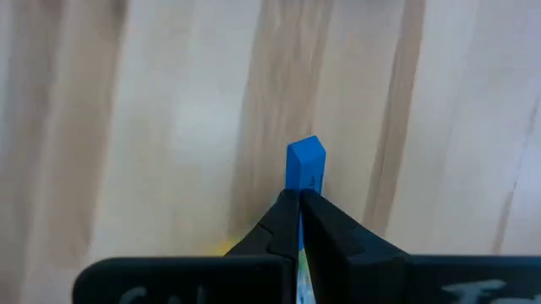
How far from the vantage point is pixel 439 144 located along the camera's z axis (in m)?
0.179

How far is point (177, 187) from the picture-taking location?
0.189 meters

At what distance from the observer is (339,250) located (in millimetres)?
62

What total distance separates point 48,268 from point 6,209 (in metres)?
0.052

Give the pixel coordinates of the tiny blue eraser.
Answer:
[305,165]

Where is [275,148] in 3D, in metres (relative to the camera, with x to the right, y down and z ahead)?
(0.001, -0.004, 0.185)

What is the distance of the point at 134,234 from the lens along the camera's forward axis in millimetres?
190

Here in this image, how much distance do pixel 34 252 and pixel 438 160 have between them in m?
0.288

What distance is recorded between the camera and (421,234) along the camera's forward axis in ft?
0.593

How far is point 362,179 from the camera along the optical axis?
18.2cm

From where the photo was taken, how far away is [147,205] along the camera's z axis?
0.190m

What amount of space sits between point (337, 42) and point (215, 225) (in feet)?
0.486

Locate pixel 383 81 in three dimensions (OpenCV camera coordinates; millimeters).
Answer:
(73, -48, 180)

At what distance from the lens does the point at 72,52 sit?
19.1 centimetres

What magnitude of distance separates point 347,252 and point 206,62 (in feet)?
0.536
